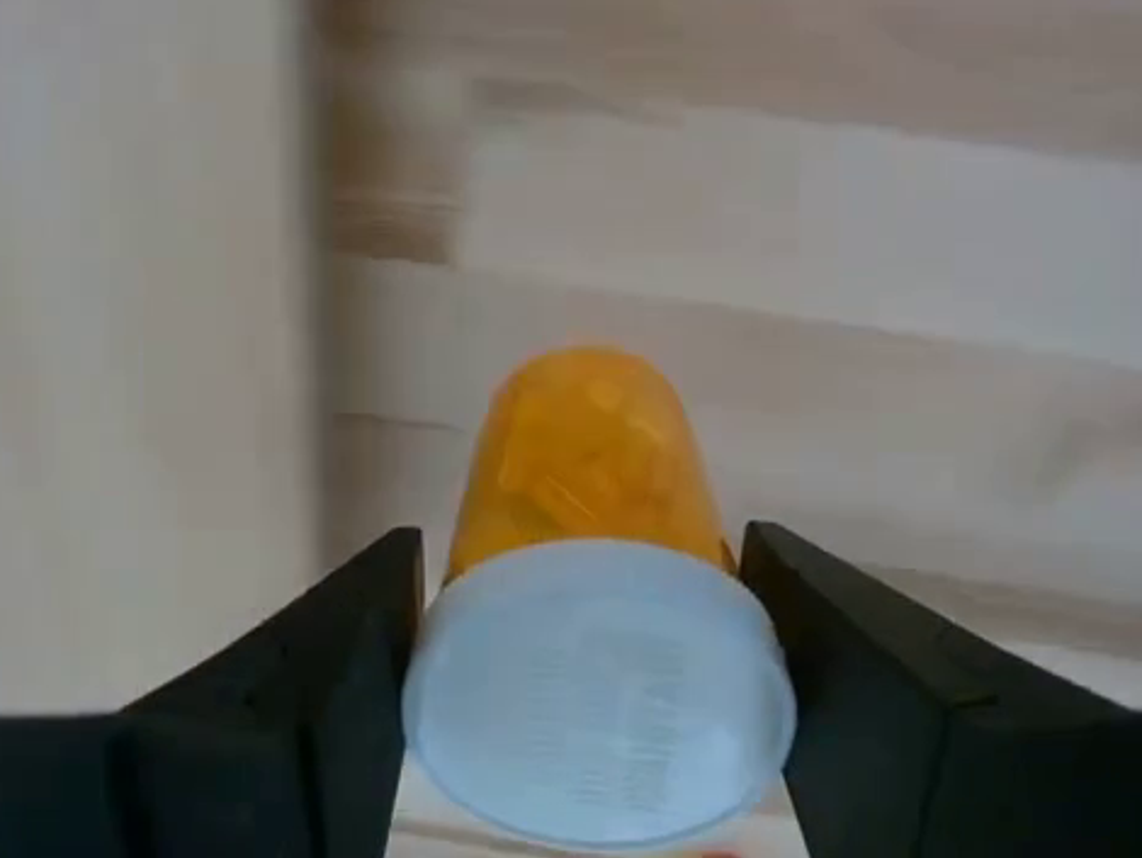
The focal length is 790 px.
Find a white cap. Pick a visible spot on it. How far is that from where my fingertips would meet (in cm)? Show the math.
Where the fingertips would meet: at (570, 560), depth ≈ 10.9 cm
White cap: at (598, 703), depth ≈ 8.3 cm
Forward = object depth - fingertip depth = 8.3 - 10.9 = -2.6 cm
Right of the fingertips ≈ 0.1 cm
Down from the fingertips ≈ 1.1 cm
Straight-line distance = √(forward² + right² + down²) = √((-2.6)² + 0.1² + 1.1²) = 2.8 cm
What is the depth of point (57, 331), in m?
0.160
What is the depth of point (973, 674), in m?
0.064
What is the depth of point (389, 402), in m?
0.209
